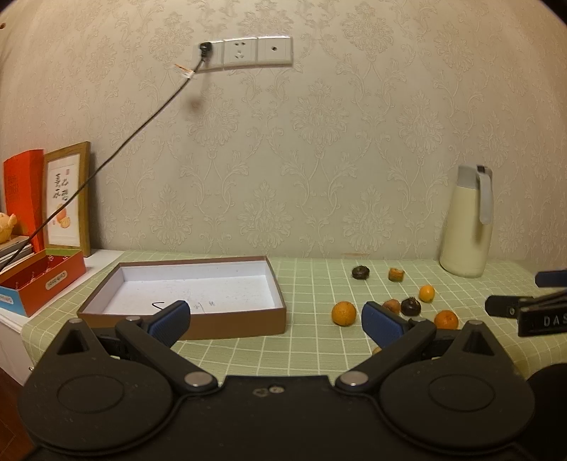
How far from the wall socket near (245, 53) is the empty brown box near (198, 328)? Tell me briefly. About 62.3 cm apart.
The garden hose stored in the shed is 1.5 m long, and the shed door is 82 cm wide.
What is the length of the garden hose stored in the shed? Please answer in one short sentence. The garden hose is 1.5 m long.
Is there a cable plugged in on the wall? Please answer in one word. Yes
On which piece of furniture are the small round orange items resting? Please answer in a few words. On the table
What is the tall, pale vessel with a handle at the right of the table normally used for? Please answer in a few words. Holding and pouring drinks
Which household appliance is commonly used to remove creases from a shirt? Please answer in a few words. A clothes iron
